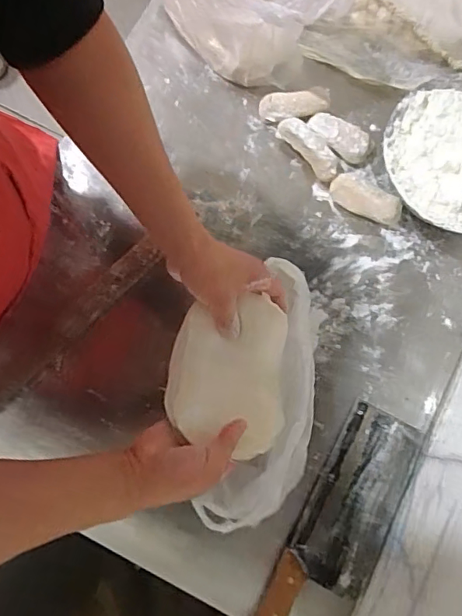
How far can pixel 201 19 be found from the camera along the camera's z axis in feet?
1.963

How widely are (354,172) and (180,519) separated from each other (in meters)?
0.491

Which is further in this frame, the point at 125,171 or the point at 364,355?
the point at 364,355

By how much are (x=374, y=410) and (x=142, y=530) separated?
0.310 meters

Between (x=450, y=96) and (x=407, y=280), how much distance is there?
0.240 meters

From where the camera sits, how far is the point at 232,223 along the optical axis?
65.1 centimetres

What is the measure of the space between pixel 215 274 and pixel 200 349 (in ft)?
0.315

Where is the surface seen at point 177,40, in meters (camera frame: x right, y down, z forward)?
(-0.075, -0.381, 0.659)

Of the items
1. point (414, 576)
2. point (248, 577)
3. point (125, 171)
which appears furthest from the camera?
point (248, 577)

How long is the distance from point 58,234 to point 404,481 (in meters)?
0.527

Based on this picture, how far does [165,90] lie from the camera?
0.652 m

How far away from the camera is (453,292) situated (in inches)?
24.88

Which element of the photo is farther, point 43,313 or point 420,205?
point 43,313

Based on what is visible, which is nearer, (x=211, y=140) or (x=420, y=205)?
(x=420, y=205)

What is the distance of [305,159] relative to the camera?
2.116ft

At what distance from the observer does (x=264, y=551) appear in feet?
1.995

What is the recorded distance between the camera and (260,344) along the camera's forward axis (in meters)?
0.537

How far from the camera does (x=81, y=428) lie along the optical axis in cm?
61.8

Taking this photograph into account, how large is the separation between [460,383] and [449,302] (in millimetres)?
101

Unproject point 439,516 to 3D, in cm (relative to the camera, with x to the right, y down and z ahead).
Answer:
(21.3, 20.8, 52.7)

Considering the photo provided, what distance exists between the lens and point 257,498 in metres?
0.551

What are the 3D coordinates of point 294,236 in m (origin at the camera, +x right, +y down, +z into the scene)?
(0.085, -0.098, 0.648)

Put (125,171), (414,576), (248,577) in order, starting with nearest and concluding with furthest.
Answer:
1. (125,171)
2. (414,576)
3. (248,577)
